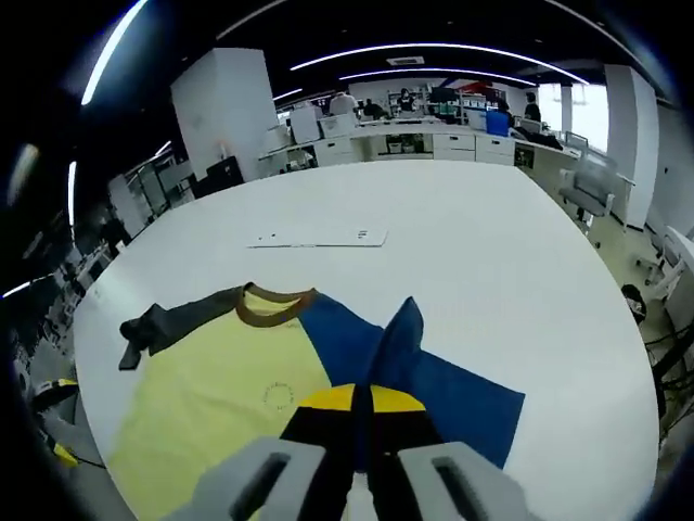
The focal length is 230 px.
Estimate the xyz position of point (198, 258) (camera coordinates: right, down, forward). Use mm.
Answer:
(-401, -52, 475)

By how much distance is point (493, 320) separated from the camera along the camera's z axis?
22.5cm

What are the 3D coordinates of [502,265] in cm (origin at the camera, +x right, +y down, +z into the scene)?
(21.0, -2.0, 28.5)

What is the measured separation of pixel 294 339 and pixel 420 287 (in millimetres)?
168

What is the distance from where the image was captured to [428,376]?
18.6 cm

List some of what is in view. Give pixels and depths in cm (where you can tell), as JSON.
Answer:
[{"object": "blue sleeve", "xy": [400, 339]}, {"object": "flat white strip", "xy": [317, 238], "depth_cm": 42.2}]

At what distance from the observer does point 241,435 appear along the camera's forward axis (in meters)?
0.166

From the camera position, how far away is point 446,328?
9.22 inches

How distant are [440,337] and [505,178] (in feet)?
1.944

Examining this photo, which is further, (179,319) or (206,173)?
(206,173)

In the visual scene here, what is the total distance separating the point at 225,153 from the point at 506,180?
2828mm

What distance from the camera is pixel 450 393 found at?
169mm

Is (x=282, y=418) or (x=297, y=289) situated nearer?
(x=282, y=418)

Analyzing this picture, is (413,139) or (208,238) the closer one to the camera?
(208,238)

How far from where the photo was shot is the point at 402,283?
0.973ft

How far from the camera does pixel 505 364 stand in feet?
0.606

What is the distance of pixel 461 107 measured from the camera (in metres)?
3.564

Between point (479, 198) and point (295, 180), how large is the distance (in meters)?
0.646
